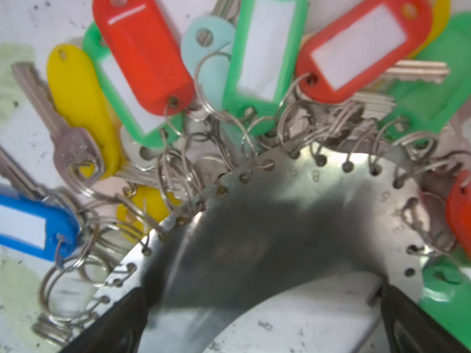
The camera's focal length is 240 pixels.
### Which way do you tap the blue tag at x=17, y=223, left or right in this view, to close the gap between it and the green tag at x=274, y=5?
[A] left [B] right
B

### Does moving the green tag at x=274, y=5 a short way to the right in the image take it farther from the yellow tag at x=78, y=97?
[A] yes [B] no
A

### Reading the photo as a north-up map, which of the green tag at x=274, y=5 or the yellow tag at x=78, y=97 would you reach first when walking in from its northern edge?
[A] the green tag [B] the yellow tag
A

### If the photo is cropped starting at the lower edge, would the green tag at x=274, y=5 be removed before the blue tag at x=17, y=223?
[A] yes [B] no
B

